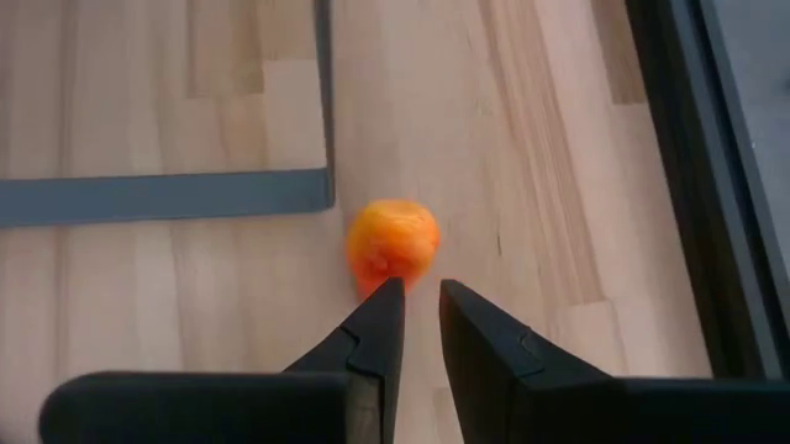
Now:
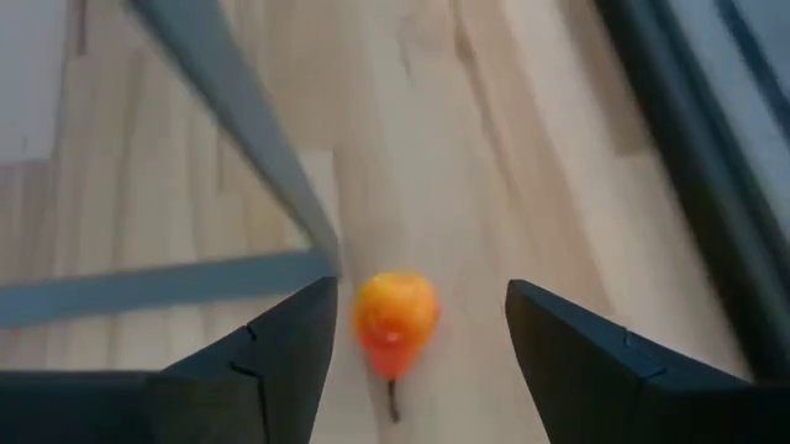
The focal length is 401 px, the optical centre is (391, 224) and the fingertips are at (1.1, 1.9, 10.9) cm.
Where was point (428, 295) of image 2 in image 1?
[430, 227]
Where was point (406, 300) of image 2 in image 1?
[408, 231]
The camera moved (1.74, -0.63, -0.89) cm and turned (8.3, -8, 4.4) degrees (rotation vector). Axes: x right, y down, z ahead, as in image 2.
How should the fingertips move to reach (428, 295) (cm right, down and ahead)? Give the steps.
In image 1: (430, 227)
Lens distortion: small
With the camera's turn undone = (430, 227) rotated by (-8.3, 8, -4.4) degrees = (491, 281)
Shift in x = 491 − 428 = 63 px
Pixels from centre = 491 − 391 = 100 px
Depth = (focal length × move right − pixels from centre × move ahead) ÷ shift = (401 × 1.74 − 100 × (-0.89)) ÷ 63 = (697.74 − (-89)) ÷ 63 = 786.74 ÷ 63 = 12.5 cm
Right of the camera = (x − centre x) × depth ÷ focal length = (428 − 391) × 12.5 ÷ 401 = 1.2 cm
Down from the camera = (y − centre y) × depth ÷ focal length = (295 − 224) × 12.5 ÷ 401 = 2.2 cm
From the fingertips = (right, down, depth) − fingertips = (1.2, 2.2, 12.5) − (1.1, 1.9, 10.9) = (0.1, 0.3, 1.6) cm
Would the fingertips close on that exact spot? maybe
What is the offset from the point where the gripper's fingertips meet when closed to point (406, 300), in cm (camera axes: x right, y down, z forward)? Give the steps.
In image 1: (408, 231)
Lens distortion: small
With the camera's turn undone = (408, 231) rotated by (-8.3, 8, -4.4) degrees = (468, 287)
Shift in x = 468 − 406 = 62 px
Pixels from centre = 468 − 391 = 77 px
Depth = (focal length × move right − pixels from centre × move ahead) ÷ shift = (401 × 1.74 − 77 × (-0.89)) ÷ 62 = (697.74 − (-68.53)) ÷ 62 = 766.27 ÷ 62 = 12.4 cm
Right of the camera = (x − centre x) × depth ÷ focal length = (406 − 391) × 12.4 ÷ 401 = 0.5 cm
Down from the camera = (y − centre y) × depth ÷ focal length = (300 − 224) × 12.4 ÷ 401 = 2.4 cm
From the fingertips = (right, down, depth) − fingertips = (0.5, 2.4, 12.4) − (1.1, 1.9, 10.9) = (-0.6, 0.5, 1.5) cm
Would the fingertips close on that exact spot? maybe
